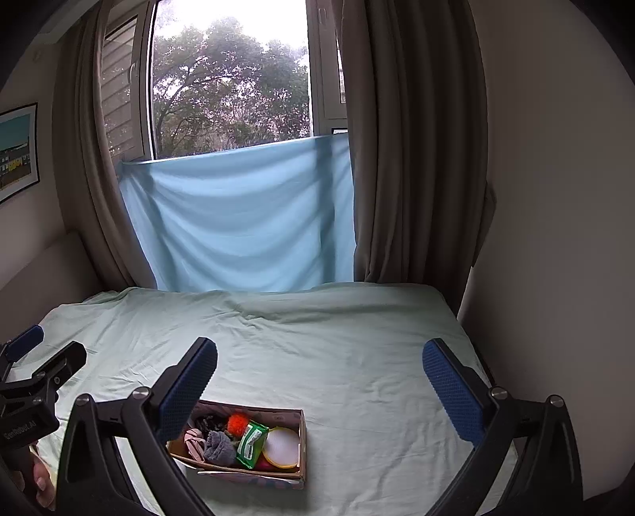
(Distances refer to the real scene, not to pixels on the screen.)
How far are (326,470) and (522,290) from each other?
77.4 cm

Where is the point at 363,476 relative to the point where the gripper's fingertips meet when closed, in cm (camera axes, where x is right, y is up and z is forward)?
(10.2, -41.5, 25.6)

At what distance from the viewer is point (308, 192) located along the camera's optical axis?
3.360ft

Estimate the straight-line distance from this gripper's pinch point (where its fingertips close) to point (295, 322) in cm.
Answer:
72.8

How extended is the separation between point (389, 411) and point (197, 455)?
1.582 ft

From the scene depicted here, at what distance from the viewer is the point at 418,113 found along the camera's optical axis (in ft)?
2.231

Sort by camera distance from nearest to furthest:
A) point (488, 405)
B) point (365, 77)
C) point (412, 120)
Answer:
point (488, 405), point (365, 77), point (412, 120)

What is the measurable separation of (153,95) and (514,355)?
6.306 feet

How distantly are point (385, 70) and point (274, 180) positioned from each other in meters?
0.649

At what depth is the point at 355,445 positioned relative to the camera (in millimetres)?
459

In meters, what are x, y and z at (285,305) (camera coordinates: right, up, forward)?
(-0.116, -0.126, 0.882)

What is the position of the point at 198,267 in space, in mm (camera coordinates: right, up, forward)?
(-636, 17, 1198)

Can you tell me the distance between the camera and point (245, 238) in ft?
3.690

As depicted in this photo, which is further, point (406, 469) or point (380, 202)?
point (380, 202)

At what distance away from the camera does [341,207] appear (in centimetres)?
105.8

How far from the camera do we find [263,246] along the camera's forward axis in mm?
1147

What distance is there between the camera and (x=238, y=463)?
0.399 metres

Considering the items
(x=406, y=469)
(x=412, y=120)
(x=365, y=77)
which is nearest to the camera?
(x=406, y=469)

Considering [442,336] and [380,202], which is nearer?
[442,336]

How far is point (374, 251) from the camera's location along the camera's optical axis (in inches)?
35.45

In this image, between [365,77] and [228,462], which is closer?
[228,462]

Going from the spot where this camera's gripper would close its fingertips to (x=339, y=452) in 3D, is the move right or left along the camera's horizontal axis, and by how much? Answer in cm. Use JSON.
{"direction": "right", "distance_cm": 5.1}

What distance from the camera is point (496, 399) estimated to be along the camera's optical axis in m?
0.061

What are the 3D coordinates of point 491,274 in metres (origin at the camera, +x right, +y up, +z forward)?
(0.672, -0.015, 0.761)

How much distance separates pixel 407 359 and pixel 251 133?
1074 mm

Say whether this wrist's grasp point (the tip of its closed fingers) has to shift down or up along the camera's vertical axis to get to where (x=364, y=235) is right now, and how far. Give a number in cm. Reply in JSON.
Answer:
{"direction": "up", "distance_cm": 16.6}

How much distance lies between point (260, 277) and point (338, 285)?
1.488 feet
